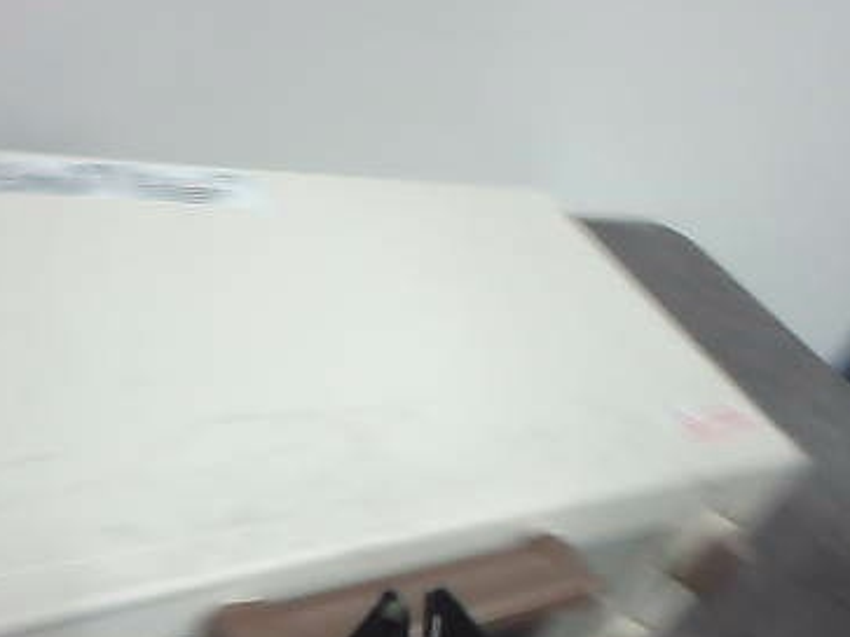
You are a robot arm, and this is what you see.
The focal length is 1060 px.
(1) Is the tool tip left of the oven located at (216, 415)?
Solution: no
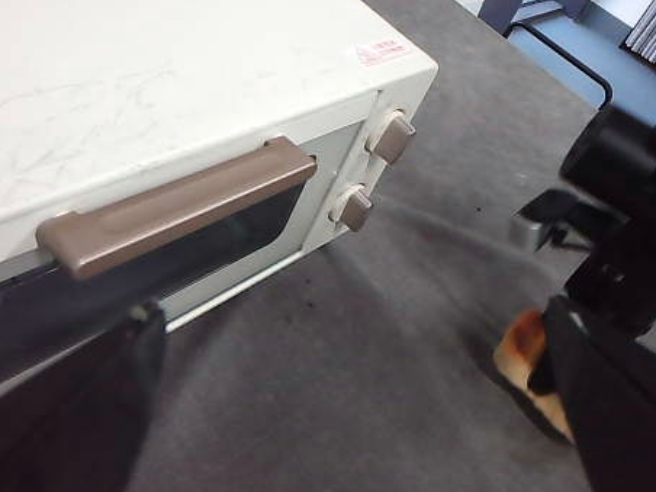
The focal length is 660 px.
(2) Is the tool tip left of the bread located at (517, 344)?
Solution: yes
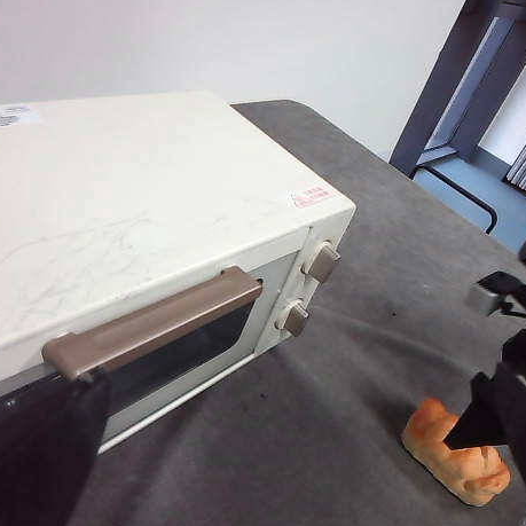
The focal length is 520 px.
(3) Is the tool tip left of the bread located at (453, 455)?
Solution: yes
